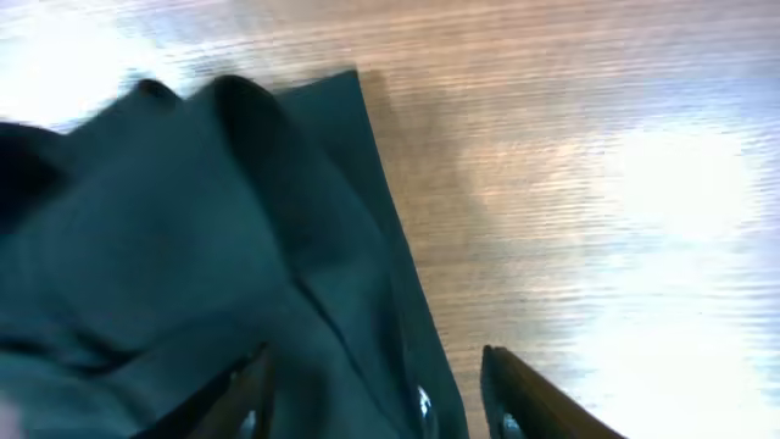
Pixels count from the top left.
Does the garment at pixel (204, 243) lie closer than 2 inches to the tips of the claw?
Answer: nope
